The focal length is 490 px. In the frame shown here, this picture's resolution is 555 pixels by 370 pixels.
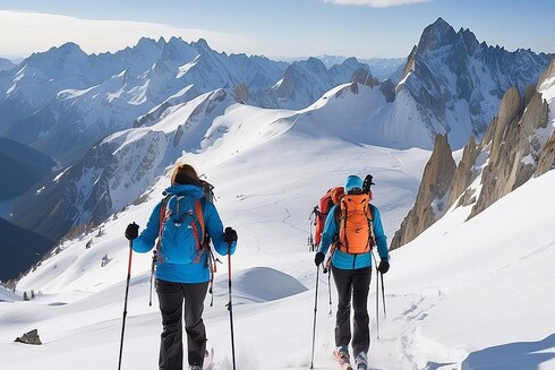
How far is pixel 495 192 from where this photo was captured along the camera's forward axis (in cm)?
3396

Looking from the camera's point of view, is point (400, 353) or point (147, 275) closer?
point (400, 353)

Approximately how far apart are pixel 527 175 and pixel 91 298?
2725 cm

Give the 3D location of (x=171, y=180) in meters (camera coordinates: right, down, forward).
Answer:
(-1.26, -0.05, 5.76)

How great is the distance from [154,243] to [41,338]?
54.8 feet

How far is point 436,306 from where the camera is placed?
30.0ft

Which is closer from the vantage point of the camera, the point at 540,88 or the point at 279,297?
the point at 279,297

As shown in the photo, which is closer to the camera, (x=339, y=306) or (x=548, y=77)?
(x=339, y=306)

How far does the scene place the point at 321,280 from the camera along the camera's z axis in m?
27.4

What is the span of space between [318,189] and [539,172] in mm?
45532

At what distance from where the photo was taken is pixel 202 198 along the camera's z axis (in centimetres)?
571

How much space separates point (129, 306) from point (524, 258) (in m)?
17.1

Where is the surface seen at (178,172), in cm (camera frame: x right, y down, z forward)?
(-117, -15, 570)

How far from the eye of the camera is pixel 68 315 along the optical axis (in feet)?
84.2

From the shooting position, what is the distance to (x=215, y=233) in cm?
578

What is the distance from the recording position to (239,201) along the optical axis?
7183 cm

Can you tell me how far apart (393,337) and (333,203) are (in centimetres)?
268

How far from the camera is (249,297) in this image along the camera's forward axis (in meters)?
20.8

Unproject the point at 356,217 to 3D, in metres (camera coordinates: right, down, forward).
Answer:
(1.06, 0.45, 6.61)

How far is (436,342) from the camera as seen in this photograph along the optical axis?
7.02 meters

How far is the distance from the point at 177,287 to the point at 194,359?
1.25 m

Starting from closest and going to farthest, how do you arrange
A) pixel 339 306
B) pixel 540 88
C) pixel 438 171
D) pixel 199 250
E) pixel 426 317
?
pixel 199 250, pixel 339 306, pixel 426 317, pixel 438 171, pixel 540 88

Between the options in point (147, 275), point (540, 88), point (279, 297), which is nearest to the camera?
point (279, 297)
